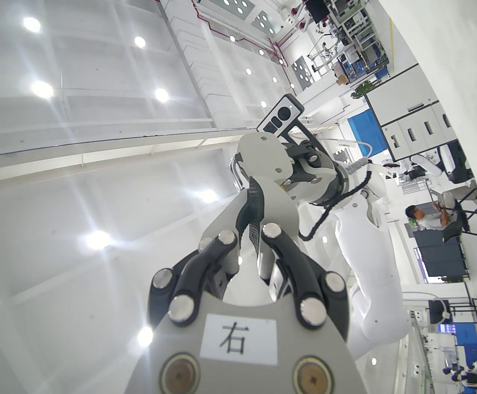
Distance of the white sticker at (231,338) from the lens?
Options: 2 inches | 3 inches | 5 inches | 7 inches
2 inches
